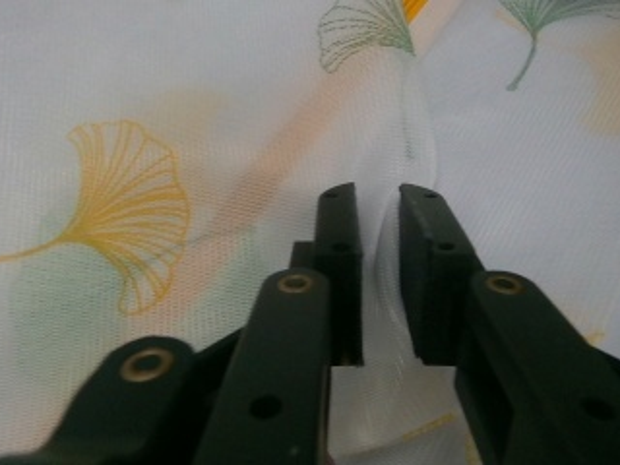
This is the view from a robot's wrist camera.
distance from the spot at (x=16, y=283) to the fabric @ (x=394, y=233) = 3.7 inches
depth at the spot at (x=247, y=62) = 5.1 inches
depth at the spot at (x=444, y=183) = 4.5 inches
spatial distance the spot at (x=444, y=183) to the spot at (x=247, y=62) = 2.8 inches
